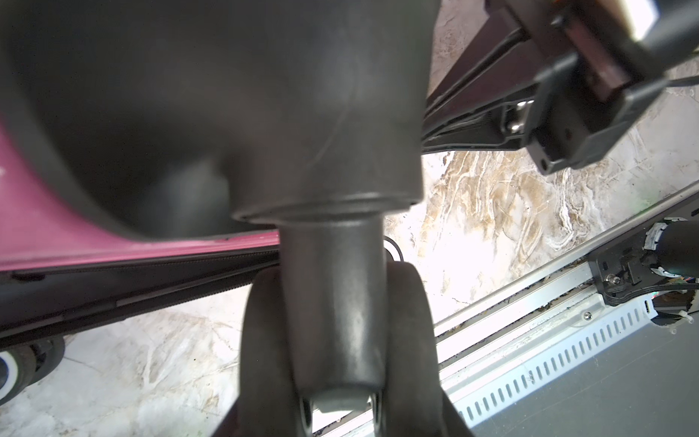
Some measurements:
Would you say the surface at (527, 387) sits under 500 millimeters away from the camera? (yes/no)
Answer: Yes
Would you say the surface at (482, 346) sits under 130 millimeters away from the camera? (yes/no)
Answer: No
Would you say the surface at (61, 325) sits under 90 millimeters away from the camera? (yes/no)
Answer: No
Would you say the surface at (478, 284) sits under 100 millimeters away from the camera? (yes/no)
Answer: No
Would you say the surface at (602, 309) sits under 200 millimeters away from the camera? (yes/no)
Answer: No
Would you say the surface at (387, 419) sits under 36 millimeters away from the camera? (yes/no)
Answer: No
